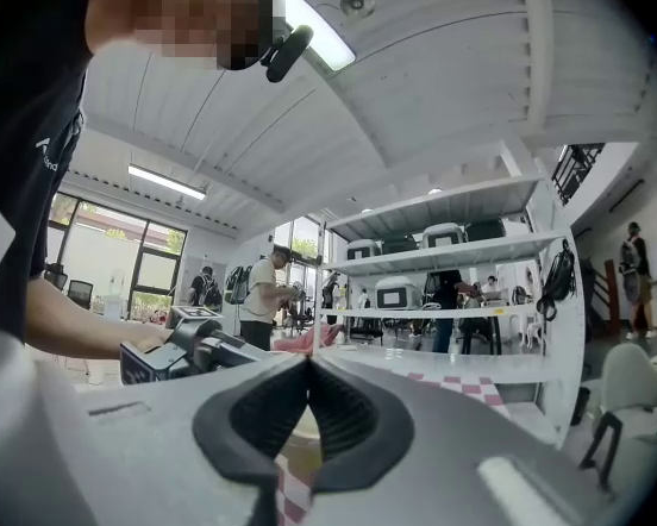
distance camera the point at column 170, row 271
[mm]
3474 mm.

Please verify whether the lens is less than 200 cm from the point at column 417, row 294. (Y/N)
Y.

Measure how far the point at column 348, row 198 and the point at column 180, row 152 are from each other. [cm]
272.1 cm.

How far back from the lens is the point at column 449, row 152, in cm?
190.9 cm.

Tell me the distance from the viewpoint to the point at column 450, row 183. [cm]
399.5 cm.

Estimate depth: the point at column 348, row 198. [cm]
285.4 cm.

